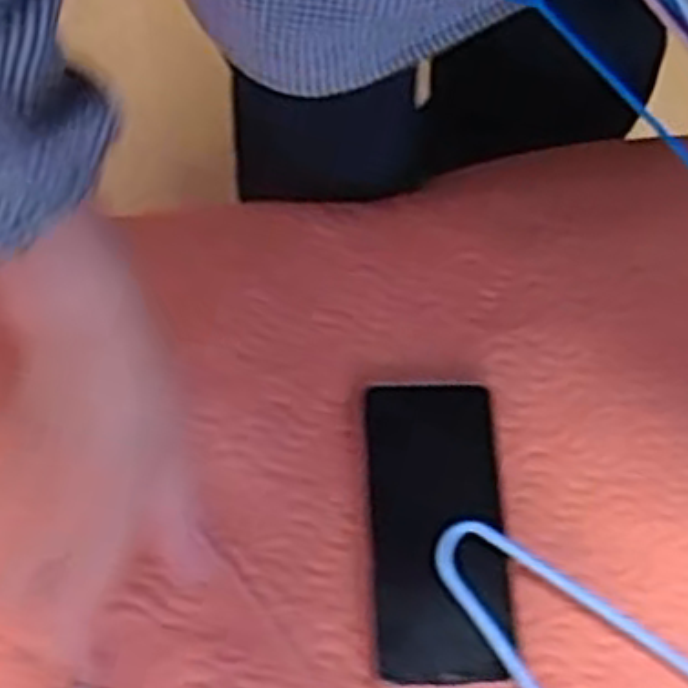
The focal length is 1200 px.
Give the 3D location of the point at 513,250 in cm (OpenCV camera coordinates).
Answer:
(10.2, -5.6, 72.1)

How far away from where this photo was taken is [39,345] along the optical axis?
1.451 feet

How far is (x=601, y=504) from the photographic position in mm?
645

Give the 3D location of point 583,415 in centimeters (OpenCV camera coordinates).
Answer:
(13.3, 3.9, 66.8)

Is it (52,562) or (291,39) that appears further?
(291,39)

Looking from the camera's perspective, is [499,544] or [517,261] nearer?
[499,544]

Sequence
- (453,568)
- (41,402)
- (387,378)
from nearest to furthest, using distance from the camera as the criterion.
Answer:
(41,402) < (453,568) < (387,378)

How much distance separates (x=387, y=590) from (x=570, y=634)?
94 mm

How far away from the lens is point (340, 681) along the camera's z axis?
1.973ft

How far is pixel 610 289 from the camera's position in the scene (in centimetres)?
71.9

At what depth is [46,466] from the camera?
452mm

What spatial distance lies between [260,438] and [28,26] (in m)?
0.30

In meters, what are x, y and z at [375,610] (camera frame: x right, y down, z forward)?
(0.016, 0.133, 0.614)

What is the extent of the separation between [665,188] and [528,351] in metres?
0.18

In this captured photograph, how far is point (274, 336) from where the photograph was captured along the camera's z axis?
0.68 m

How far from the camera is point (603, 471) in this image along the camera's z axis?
653 mm

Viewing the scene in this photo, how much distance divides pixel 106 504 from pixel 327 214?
0.33m

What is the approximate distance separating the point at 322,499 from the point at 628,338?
0.20 metres

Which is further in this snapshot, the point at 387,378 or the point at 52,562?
the point at 387,378

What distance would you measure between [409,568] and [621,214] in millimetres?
285

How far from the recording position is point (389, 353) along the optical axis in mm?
682

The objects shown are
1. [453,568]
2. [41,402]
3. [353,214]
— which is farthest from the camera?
[353,214]

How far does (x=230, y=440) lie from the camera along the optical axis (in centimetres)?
65.2
